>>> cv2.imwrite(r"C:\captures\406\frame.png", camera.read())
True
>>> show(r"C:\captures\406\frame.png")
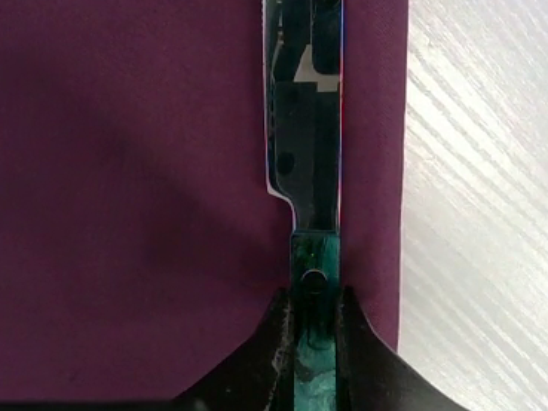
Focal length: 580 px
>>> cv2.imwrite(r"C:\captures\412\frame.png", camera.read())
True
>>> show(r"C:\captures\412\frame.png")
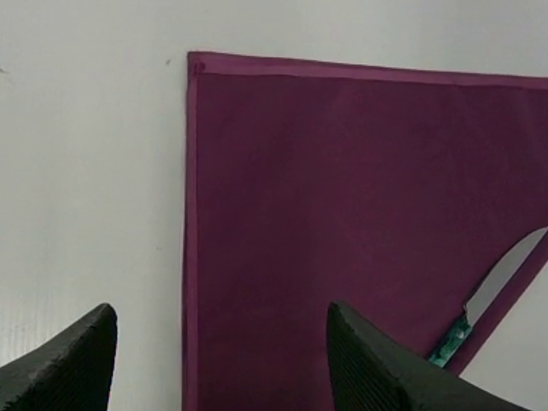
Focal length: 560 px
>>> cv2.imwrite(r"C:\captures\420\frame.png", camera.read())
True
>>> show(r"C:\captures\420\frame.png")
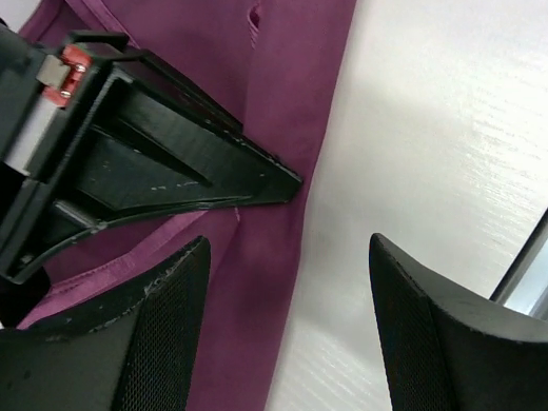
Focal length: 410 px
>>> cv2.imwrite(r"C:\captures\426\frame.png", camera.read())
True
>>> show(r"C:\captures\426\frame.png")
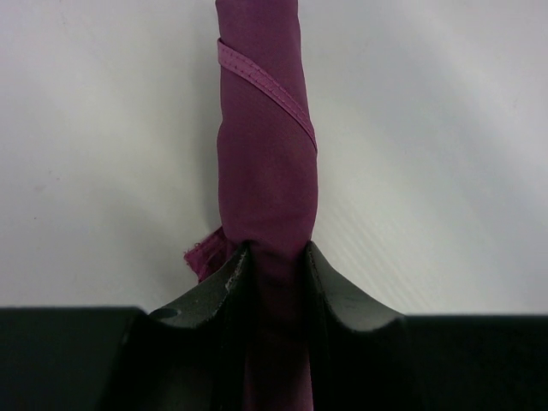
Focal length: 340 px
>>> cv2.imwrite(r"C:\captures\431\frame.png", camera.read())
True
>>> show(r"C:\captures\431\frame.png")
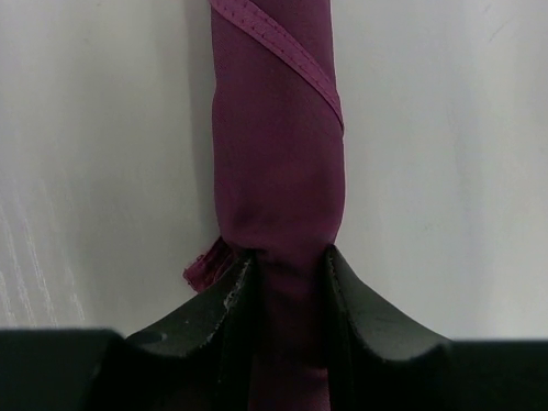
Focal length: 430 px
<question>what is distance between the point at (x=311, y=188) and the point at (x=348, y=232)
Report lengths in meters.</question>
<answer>The estimated distance from the point at (x=348, y=232) to the point at (x=311, y=188) is 0.045 m.</answer>
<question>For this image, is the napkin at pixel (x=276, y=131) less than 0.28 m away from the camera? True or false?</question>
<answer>true</answer>
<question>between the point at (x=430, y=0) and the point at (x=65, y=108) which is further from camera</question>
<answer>Of the point at (x=430, y=0) and the point at (x=65, y=108), the one farther from the camera is the point at (x=430, y=0).</answer>
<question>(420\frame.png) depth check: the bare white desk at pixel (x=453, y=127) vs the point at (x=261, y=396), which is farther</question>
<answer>Between the bare white desk at pixel (x=453, y=127) and the point at (x=261, y=396), the object deeper in the scene is the point at (x=261, y=396).</answer>
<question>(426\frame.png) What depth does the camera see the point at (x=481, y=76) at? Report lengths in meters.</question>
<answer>The depth of the point at (x=481, y=76) is 0.225 m.</answer>
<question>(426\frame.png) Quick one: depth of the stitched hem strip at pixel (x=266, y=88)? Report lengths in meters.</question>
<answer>Measured from the camera, the stitched hem strip at pixel (x=266, y=88) is 0.142 m away.</answer>
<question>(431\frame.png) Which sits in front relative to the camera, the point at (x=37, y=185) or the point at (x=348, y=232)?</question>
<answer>Comparing the point at (x=37, y=185) with the point at (x=348, y=232), the nearer to the camera is the point at (x=37, y=185).</answer>
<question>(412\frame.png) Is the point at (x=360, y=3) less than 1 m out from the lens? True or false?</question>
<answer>true</answer>
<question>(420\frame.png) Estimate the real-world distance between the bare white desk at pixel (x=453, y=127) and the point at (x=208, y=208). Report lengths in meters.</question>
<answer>A string stretched from the bare white desk at pixel (x=453, y=127) to the point at (x=208, y=208) would measure 0.099 m.</answer>
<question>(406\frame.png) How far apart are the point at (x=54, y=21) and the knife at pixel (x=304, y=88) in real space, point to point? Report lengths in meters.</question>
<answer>From the point at (x=54, y=21) to the knife at pixel (x=304, y=88) it is 0.057 m.</answer>
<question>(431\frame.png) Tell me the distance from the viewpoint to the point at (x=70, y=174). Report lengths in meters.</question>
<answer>From where the picture was taken, the point at (x=70, y=174) is about 0.125 m away.</answer>
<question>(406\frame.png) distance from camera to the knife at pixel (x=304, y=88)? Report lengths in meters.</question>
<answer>The camera sees the knife at pixel (x=304, y=88) at a depth of 0.135 m.</answer>
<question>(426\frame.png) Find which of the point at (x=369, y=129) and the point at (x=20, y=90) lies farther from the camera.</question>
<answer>Looking at the point at (x=369, y=129) and the point at (x=20, y=90), the one further back is the point at (x=369, y=129).</answer>
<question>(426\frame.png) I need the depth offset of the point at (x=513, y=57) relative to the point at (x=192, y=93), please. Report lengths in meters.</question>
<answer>From the camera, the point at (x=513, y=57) is more distant than the point at (x=192, y=93) by 0.073 m.</answer>
